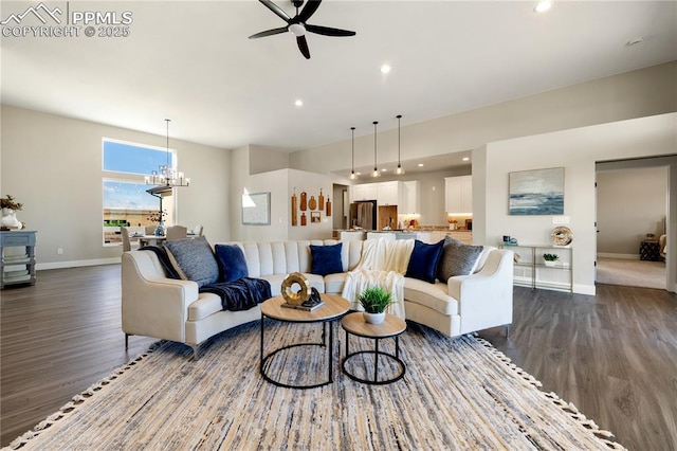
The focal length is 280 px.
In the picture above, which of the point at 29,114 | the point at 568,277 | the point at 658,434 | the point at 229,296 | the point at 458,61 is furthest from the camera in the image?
the point at 29,114

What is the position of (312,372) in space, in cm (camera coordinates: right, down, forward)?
(-20, 114, 216)

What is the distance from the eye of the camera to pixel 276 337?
2.84 meters

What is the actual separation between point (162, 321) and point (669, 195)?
738cm

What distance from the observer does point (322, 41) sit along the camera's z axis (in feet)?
11.5

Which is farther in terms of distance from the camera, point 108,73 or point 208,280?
point 108,73

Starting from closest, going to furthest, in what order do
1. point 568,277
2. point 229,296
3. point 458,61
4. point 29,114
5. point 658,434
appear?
point 658,434, point 229,296, point 458,61, point 568,277, point 29,114

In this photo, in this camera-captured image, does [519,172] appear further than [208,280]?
Yes

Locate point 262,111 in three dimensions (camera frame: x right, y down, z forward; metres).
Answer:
(-1.58, -2.37, 5.79)

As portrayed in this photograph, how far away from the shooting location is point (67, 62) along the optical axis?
4008 mm

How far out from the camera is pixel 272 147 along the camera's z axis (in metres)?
8.67

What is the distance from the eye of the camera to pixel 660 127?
13.1ft

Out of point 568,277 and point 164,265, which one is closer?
point 164,265

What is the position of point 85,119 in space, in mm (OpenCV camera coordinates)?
(-5813, -2439, 6367)

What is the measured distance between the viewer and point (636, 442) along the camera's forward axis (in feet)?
4.93

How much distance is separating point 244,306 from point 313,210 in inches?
215

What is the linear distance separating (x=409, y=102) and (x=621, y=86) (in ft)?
10.5

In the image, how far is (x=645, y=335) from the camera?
9.43 ft

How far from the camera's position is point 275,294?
3.12m

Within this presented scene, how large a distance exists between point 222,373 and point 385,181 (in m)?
7.78

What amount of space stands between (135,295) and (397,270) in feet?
9.46

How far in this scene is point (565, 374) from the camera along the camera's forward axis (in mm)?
2162

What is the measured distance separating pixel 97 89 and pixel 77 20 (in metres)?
1.93
